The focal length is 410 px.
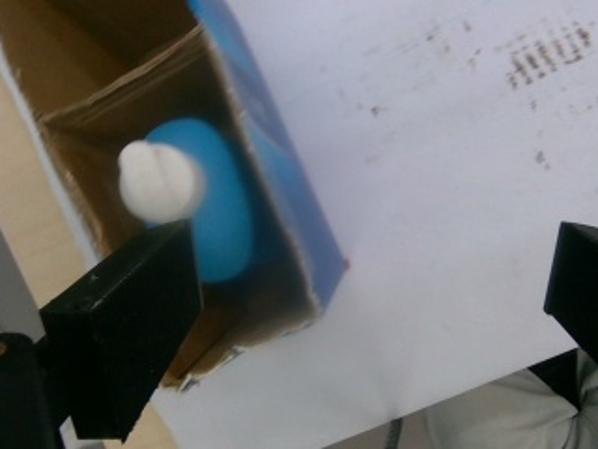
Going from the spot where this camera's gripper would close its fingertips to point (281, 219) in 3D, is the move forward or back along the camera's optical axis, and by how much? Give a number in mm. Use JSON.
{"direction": "forward", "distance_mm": 87}

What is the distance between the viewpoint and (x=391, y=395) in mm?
352

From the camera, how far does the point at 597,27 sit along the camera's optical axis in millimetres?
309

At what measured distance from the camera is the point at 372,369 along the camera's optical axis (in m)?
0.353

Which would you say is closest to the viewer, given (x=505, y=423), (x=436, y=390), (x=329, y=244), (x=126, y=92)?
(x=126, y=92)

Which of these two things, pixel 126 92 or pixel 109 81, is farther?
pixel 109 81

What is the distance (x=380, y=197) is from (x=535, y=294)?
0.511ft

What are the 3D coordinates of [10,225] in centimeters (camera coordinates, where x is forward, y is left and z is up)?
(42.4, 28.6, -0.1)

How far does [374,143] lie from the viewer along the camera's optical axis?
0.342 meters

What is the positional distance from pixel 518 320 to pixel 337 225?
0.176 m

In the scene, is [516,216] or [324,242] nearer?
[324,242]

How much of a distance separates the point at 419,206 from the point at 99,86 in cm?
25.6

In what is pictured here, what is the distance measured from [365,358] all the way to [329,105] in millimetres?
223

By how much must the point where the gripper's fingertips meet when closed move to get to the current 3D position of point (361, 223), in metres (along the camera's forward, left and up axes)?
(0.236, -0.035, 0.007)

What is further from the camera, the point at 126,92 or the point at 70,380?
the point at 126,92

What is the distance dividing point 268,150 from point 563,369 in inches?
21.22

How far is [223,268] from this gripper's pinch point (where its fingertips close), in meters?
0.113

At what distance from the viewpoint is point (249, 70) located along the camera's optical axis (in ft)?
0.943

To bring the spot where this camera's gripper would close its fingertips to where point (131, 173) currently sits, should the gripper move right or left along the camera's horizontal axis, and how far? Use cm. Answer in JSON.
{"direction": "left", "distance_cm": 8.6}

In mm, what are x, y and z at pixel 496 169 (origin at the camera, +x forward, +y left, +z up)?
(327, -166, 46)

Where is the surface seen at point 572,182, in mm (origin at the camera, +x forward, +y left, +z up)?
(318, -228, 35)

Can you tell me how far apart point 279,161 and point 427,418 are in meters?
0.400

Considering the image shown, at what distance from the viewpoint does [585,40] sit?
0.311 meters

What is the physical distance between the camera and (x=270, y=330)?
205 millimetres

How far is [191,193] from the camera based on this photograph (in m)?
0.178

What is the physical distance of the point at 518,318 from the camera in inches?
13.04

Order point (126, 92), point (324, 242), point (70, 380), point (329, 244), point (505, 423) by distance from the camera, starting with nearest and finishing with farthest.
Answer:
point (70, 380) < point (126, 92) < point (324, 242) < point (329, 244) < point (505, 423)
